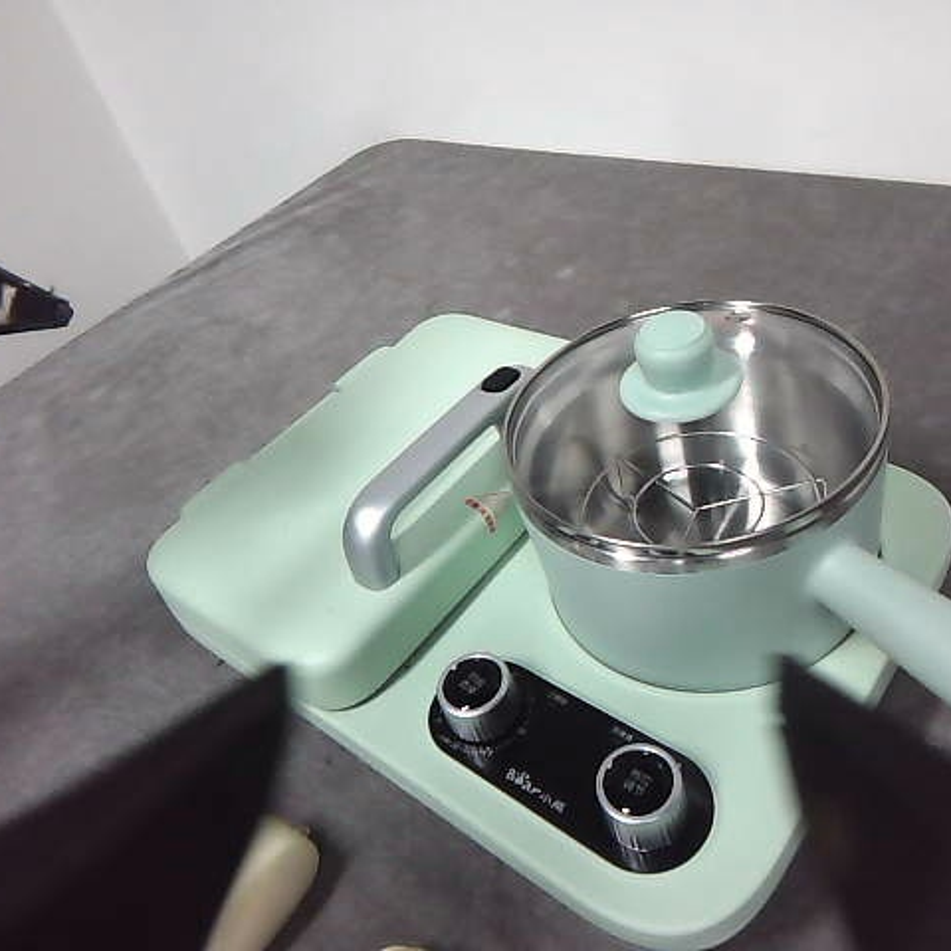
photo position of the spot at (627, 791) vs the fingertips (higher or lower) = lower
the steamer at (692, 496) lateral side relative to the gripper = right
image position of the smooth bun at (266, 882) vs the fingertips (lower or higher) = lower
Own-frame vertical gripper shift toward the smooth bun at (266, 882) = down
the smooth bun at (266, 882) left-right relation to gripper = left
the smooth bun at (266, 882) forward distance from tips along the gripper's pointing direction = 19 cm
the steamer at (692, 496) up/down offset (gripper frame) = down by 8 cm
